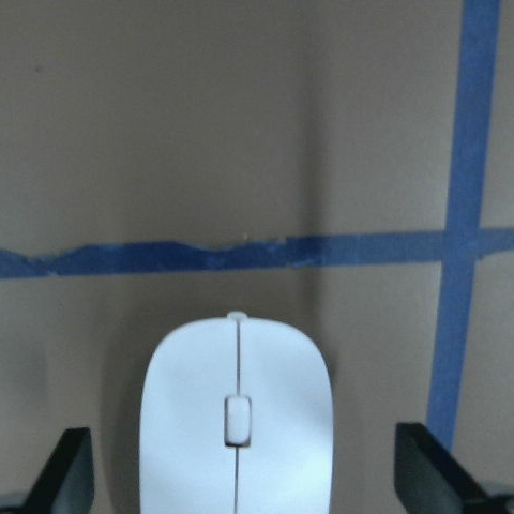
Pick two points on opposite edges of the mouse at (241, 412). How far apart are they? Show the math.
Real span ≈ 5.5 cm
Edges: (140, 412), (332, 412)
Span in pixels = 332 - 140 = 192 px
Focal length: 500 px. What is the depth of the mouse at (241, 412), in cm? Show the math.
Depth = focal length * real span / span in pixels = 500 * 5.5 / 192 = 14.3 cm
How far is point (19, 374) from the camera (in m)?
0.164
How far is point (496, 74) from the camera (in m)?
0.133
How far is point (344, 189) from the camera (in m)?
0.143
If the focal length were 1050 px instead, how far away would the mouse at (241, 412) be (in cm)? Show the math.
Depth = focal length * real span / span in pixels = 1050 * 5.5 / 192 = 30.1 cm
